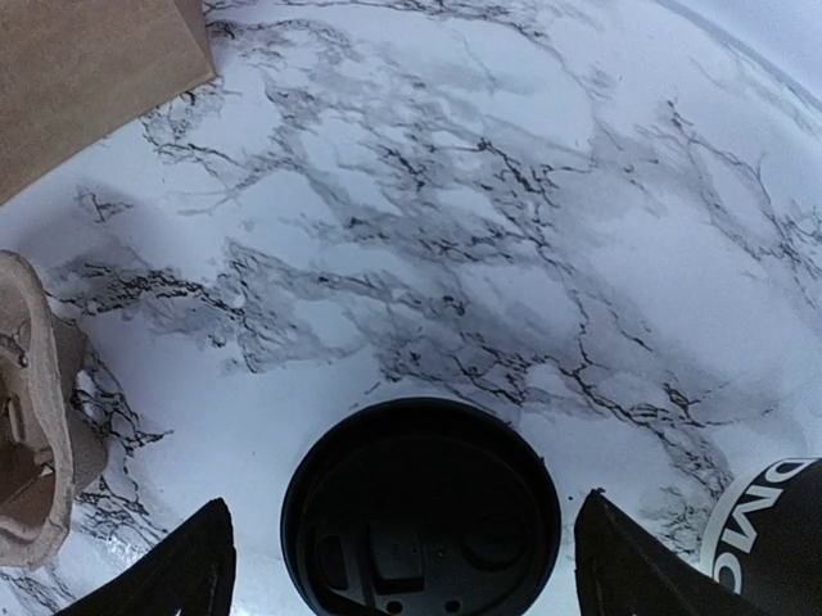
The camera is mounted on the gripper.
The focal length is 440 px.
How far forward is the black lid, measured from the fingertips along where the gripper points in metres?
The black lid is 0.017m ahead.
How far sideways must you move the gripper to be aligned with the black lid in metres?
0.005m to the right to line up with the black lid.
